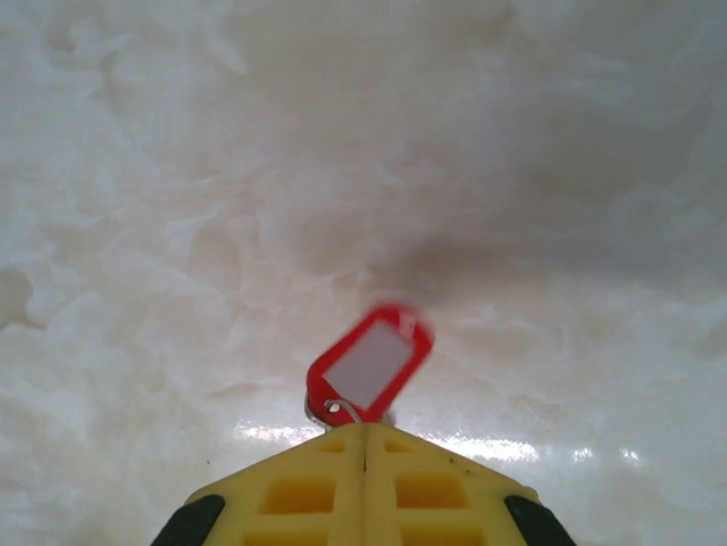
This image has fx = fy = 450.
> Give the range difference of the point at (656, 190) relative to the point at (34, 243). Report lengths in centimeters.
-5.2 cm
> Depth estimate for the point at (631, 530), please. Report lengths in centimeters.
14.5 cm
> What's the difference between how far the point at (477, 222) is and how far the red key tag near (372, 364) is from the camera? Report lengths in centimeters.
2.3 cm
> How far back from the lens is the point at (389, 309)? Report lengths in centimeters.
15.1 cm
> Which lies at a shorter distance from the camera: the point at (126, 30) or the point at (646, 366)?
the point at (646, 366)
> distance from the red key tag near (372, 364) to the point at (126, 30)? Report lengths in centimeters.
14.5 cm
